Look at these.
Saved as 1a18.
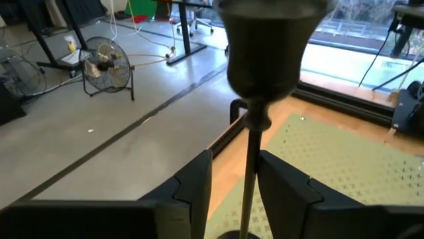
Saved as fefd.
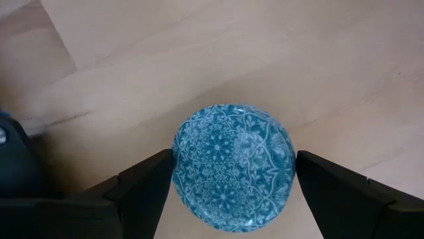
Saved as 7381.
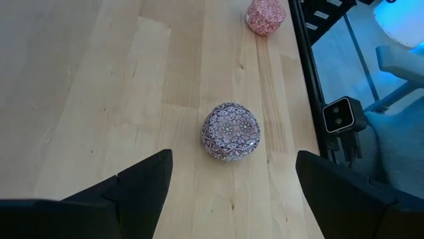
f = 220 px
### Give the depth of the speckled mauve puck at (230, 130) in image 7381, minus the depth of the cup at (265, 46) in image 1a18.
0.17 metres

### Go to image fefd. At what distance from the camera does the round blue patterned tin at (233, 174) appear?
0.10 metres

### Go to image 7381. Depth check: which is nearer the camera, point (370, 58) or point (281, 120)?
point (281, 120)

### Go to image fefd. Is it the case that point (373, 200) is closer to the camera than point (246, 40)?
yep

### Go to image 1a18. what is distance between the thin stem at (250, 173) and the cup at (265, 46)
0.06 metres

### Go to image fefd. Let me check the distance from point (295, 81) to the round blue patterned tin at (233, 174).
0.07 metres

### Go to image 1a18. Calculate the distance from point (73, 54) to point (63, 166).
2.12 metres

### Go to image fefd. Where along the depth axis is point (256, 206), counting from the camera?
0.10 metres

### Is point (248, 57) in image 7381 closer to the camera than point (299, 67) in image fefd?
nope

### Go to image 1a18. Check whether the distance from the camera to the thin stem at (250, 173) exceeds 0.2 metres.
nope

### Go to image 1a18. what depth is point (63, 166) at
1.63 metres

